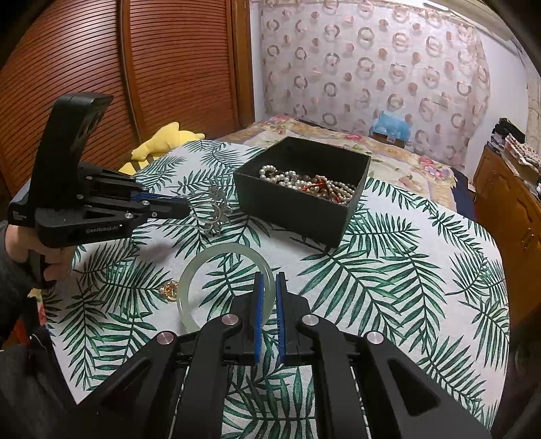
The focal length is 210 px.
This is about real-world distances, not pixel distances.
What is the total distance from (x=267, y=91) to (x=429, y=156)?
1.833m

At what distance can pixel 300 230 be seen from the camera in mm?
222

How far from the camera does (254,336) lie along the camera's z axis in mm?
74

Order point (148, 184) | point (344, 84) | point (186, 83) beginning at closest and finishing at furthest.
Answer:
point (148, 184) → point (186, 83) → point (344, 84)

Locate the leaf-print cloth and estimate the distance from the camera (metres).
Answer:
(389, 270), 0.185 metres

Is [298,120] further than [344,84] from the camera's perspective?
No

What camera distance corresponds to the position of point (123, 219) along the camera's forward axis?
12.8cm

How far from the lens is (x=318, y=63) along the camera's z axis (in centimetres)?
149.2

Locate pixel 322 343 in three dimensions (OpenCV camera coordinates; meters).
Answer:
(0.019, 0.042, 0.065)

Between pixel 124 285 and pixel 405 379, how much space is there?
25.0 cm

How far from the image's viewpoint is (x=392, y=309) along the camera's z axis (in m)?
0.156

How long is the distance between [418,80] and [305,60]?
1.104 m

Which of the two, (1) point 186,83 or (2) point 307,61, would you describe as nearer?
(1) point 186,83

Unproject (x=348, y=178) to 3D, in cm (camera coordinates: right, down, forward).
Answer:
(11.1, -7.0, 27.4)

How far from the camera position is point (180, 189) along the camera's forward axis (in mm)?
307

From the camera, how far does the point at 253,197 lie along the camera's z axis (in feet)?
0.746

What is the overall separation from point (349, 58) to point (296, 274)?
6.813 ft

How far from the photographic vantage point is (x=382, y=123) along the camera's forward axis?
60.89 inches
